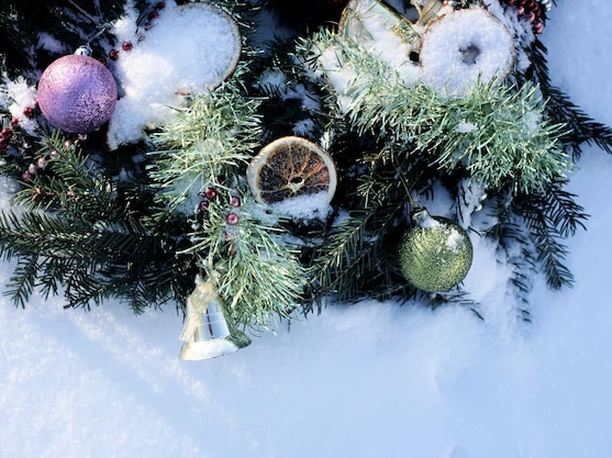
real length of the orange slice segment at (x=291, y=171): 2.4 inches.
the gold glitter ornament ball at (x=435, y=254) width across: 2.1 inches.
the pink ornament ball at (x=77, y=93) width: 2.2 inches.
